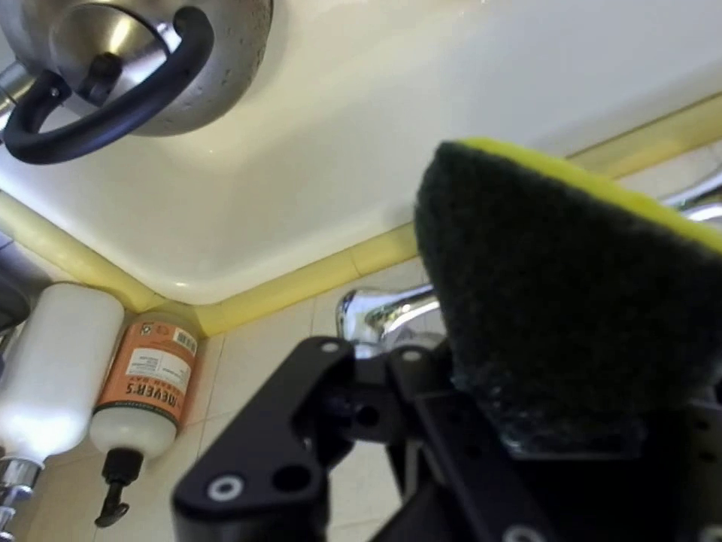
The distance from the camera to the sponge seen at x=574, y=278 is 8.2 centimeters.
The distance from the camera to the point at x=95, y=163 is 48.6 centimeters.
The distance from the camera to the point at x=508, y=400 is 9.8 centimeters.
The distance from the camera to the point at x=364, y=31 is 49.2 centimeters.
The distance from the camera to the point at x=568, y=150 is 40.9 centimeters.
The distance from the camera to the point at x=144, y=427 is 45.1 centimeters.
